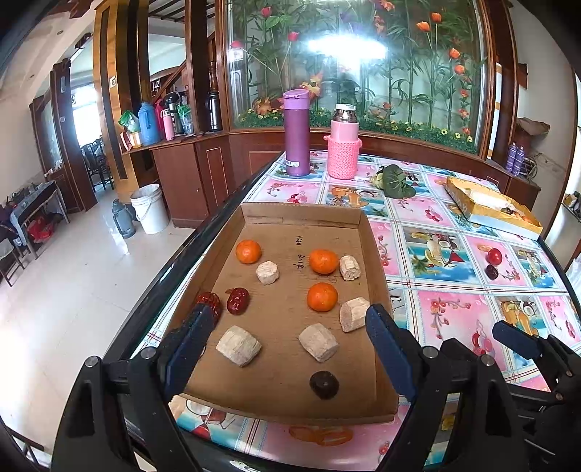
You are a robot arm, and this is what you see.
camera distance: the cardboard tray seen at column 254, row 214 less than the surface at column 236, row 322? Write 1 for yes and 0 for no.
0
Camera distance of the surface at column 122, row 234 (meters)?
1.616 m.
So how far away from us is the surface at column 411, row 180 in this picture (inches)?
21.1 in.
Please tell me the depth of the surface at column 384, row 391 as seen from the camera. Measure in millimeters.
147 mm.
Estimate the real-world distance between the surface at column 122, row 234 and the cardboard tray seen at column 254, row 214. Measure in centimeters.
191.4 cm.
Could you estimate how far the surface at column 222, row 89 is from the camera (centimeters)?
115.4 cm.
